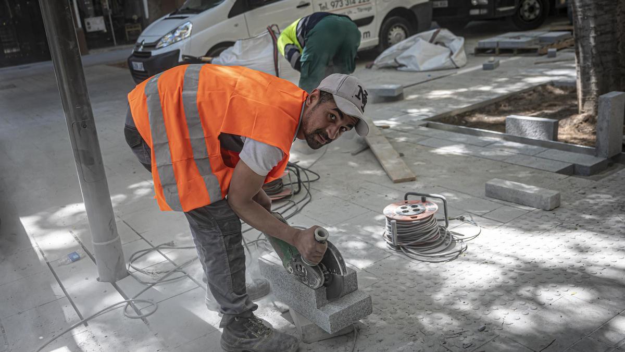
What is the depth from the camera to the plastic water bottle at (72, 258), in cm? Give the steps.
Edges: (57, 265), (83, 253)
Actual span across the line of sight ≈ 22.0 cm
Span in the image = √((83 − 57)² + (265 − 253)²) = 29 px
Focal length ≈ 550 px
Distance from the camera = focal length × actual span ÷ span in the image = 550 × 22.0 ÷ 29 = 417.2 cm
